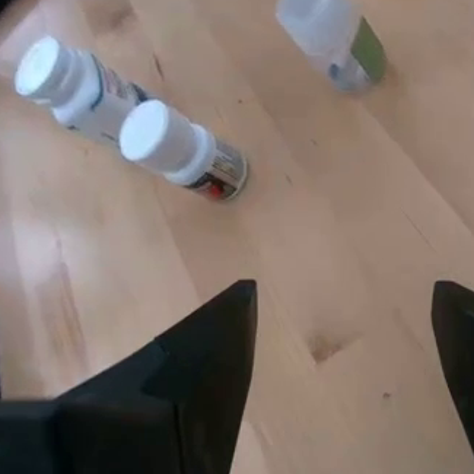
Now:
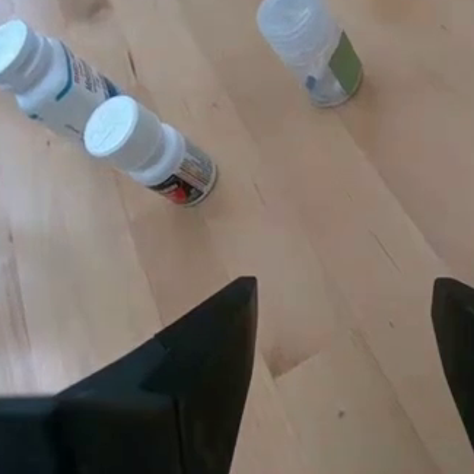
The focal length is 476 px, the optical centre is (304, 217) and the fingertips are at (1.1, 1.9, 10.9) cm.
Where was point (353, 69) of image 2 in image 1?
[376, 54]
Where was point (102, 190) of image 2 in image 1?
[140, 192]
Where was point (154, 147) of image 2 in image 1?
[186, 148]
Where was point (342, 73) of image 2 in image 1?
[364, 59]
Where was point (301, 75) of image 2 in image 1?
[323, 64]
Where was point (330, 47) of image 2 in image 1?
[350, 34]
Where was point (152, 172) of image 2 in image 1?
[186, 172]
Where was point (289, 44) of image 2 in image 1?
[309, 34]
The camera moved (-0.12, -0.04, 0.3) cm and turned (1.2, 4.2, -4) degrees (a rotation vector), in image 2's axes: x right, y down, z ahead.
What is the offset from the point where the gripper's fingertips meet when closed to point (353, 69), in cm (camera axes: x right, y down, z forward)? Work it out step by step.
Same point in image 1: (376, 54)
Lens distortion: small
With the camera's turn undone = (376, 54) rotated by (-1.2, -4.2, 4) degrees = (351, 71)
Shift in x = 351 - 353 = -2 px, too small to triangulate
Depth ≈ 24.3 cm
Right of the camera = (x - centre x) × depth / focal length = (353 - 304) × 24.3 / 476 = 2.5 cm
Down from the camera = (y - centre y) × depth / focal length = (69 - 217) × 24.3 / 476 = -7.6 cm
Offset = (right, down, depth) - fingertips = (2.5, -7.6, 24.3) - (1.1, 1.9, 10.9) = (1.4, -9.5, 13.4) cm
Would the fingertips close on that exact spot? no
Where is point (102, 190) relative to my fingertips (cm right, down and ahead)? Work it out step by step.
Same point in image 1: (140, 192)
Lens distortion: small
With the camera's turn undone = (140, 192) rotated by (-1.2, -4.2, 4) degrees = (102, 188)
Shift in y = 188 - 190 = -2 px, too small to triangulate
Depth ≈ 31.1 cm
Right of the camera = (x - centre x) × depth / focal length = (102 - 304) × 31.1 / 476 = -13.2 cm
Down from the camera = (y - centre y) × depth / focal length = (190 - 217) × 31.1 / 476 = -1.8 cm
Offset = (right, down, depth) - fingertips = (-13.2, -1.8, 31.1) - (1.1, 1.9, 10.9) = (-14.3, -3.7, 20.2) cm
Would the fingertips close on that exact spot? no
